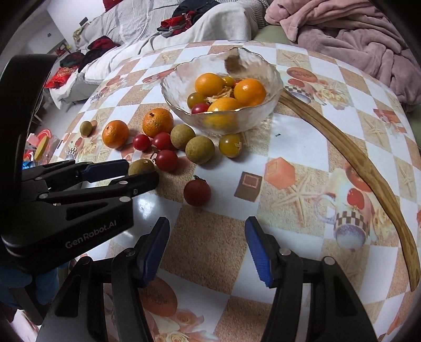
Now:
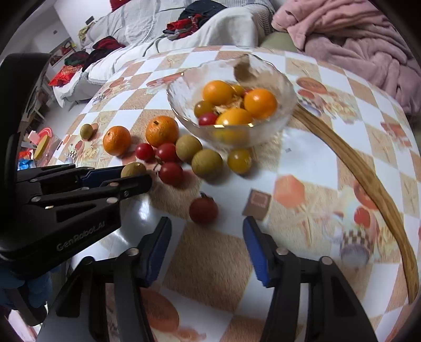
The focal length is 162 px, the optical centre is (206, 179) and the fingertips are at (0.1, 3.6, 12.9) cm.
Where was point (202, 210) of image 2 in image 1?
[196, 192]
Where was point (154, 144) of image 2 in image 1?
[150, 135]
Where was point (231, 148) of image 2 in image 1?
[222, 134]
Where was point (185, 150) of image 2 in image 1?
[179, 138]
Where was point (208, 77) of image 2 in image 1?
[200, 70]
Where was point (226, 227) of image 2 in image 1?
[219, 208]
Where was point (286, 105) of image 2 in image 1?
[273, 93]
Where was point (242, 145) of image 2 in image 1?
[232, 131]
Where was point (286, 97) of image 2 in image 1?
[274, 85]
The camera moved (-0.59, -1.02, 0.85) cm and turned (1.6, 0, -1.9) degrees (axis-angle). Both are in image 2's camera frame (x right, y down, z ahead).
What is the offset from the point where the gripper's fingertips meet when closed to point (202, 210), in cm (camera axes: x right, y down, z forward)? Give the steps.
Same point in image 1: (196, 192)
Lens distortion: small
With the camera's turn undone = (196, 192) rotated by (-1.6, 0, 1.9) degrees = (195, 196)
Parallax in y = 196 − 210 = -14 px
Pixels from centre = 196 − 179 = 17 px
Depth = (focal length × move down − pixels from centre × move ahead) ÷ parallax = (162 × (-1.02) − 17 × 0.85) ÷ (-14) = (-165.24 − 14.45) ÷ (-14) = -179.69 ÷ (-14) = 12.8 cm
Right of the camera = (x − centre x) × depth ÷ focal length = (202 − 206) × 12.8 ÷ 162 = -0.3 cm
Down from the camera = (y − centre y) × depth ÷ focal length = (210 − 179) × 12.8 ÷ 162 = 2.4 cm
Offset = (right, down, depth) − fingertips = (-0.3, 2.4, 12.8) − (0.1, 3.6, 12.9) = (-0.4, -1.2, -0.1) cm
Between the fingers? maybe
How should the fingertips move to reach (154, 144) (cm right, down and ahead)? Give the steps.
Same point in image 1: (150, 135)
Lens distortion: small
With the camera's turn undone = (150, 135) rotated by (-1.6, 0, 1.9) degrees = (152, 138)
Parallax in y = 138 − 144 = -6 px, too small to triangulate
Depth by eye ≈ 16.1 cm
Right of the camera ≈ -5.5 cm
Down from the camera ≈ -3.7 cm
Offset = (right, down, depth) − fingertips = (-5.5, -3.7, 16.1) − (0.1, 3.6, 12.9) = (-5.6, -7.3, 3.2) cm
Between the fingers? no
